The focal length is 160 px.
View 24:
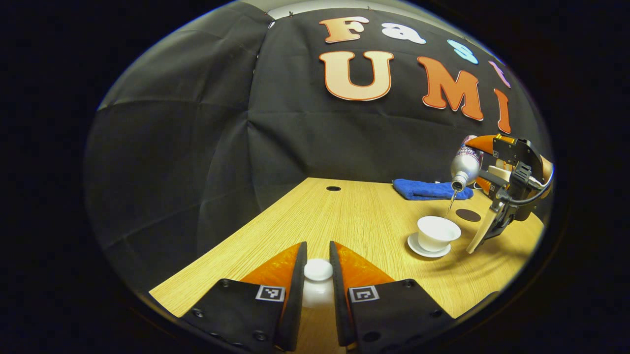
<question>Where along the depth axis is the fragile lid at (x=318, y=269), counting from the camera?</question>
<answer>9.8 cm</answer>
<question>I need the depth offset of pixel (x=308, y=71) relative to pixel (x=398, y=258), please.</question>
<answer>35.0 cm</answer>
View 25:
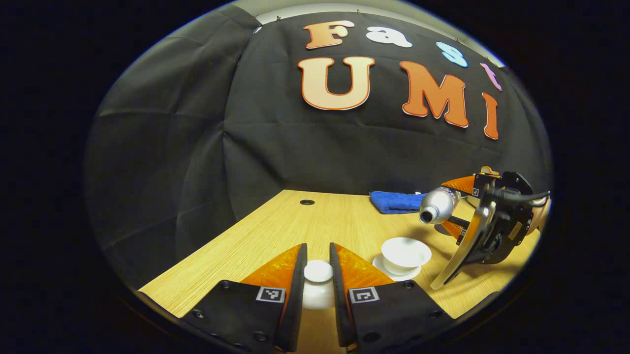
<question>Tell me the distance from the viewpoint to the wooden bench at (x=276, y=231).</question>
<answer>36.7 cm</answer>
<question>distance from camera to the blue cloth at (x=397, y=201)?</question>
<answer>49.5 cm</answer>
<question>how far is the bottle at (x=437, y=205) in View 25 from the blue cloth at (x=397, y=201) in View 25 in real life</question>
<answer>31.4 cm</answer>
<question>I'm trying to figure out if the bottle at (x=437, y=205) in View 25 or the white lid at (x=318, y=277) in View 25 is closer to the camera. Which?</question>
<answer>the white lid</answer>
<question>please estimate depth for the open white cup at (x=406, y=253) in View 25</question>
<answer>19.5 cm</answer>
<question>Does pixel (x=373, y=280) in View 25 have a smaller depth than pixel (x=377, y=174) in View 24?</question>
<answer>yes</answer>
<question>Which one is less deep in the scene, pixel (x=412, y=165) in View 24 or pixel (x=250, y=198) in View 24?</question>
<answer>pixel (x=412, y=165) in View 24</answer>
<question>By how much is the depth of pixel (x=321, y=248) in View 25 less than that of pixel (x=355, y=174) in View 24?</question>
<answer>37.5 cm</answer>
